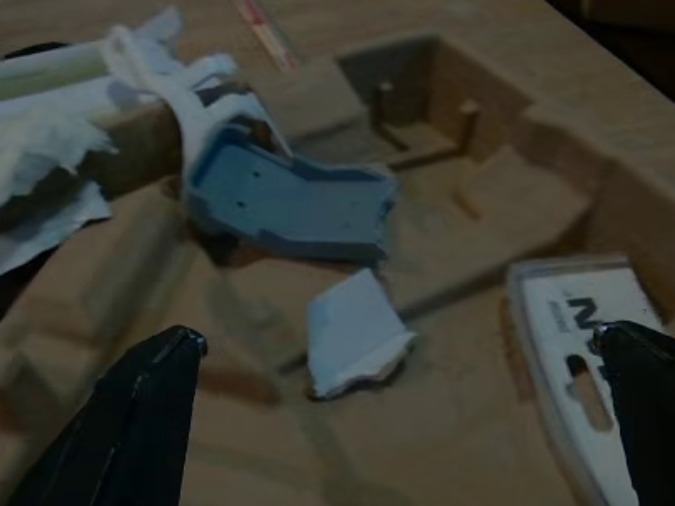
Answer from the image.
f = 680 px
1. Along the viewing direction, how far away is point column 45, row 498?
In this image, the depth of point column 45, row 498 is roughly 2.7 inches.
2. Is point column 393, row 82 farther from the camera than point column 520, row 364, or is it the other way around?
Out of point column 393, row 82 and point column 520, row 364, the one further from the camera is point column 393, row 82.
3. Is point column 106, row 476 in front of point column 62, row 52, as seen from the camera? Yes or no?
yes
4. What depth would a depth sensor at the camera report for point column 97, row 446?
Seen from the camera, point column 97, row 446 lies at a depth of 2.9 inches.
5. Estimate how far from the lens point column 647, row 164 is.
From where the picture was taken, point column 647, row 164 is about 10.0 inches away.
